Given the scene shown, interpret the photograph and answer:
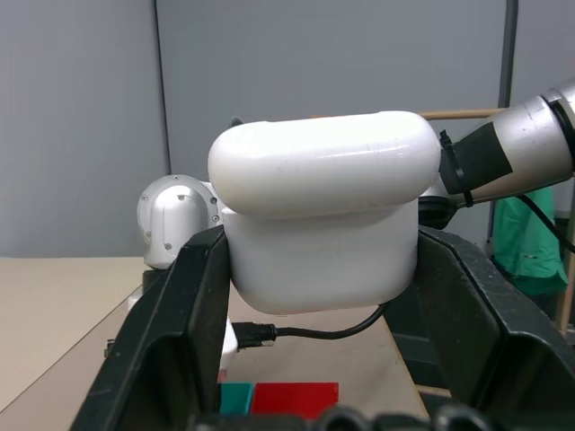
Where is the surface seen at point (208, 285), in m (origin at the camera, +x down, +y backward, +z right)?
(0.014, -0.072, -0.016)

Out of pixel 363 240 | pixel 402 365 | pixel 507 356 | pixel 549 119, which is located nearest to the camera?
pixel 507 356

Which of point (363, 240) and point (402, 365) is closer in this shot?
point (363, 240)

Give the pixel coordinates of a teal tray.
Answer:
(236, 395)

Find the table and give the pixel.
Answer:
[54, 305]

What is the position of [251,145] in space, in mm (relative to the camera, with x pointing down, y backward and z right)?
(-15, -74, -8)

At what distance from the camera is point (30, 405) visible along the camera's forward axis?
1.030 feet

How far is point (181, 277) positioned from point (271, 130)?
0.036m

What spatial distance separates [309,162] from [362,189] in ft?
0.042

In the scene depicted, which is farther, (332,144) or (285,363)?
(285,363)

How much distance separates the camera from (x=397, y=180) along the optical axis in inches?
2.93

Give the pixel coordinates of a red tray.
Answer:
(296, 395)

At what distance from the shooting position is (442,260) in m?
0.080

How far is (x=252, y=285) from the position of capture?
92 mm

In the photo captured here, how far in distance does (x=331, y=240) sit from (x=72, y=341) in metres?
0.448

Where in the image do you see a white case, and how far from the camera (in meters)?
(322, 211), 0.081 meters

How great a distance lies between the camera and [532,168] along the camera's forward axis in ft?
0.879

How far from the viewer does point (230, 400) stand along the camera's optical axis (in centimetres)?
29.4

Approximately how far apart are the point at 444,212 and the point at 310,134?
259mm

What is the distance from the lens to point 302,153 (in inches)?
2.91

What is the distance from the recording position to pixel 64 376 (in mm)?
354
